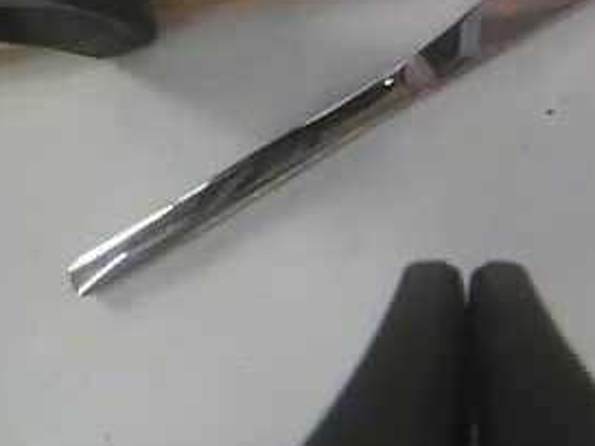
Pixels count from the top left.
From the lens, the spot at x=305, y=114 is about 29cm away.
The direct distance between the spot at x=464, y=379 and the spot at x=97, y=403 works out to 22cm.
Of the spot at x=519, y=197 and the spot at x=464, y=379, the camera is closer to the spot at x=464, y=379.
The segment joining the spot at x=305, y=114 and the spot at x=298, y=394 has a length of 7cm.
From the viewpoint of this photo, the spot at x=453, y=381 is 9cm away.
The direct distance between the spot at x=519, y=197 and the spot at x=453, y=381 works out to 18cm.
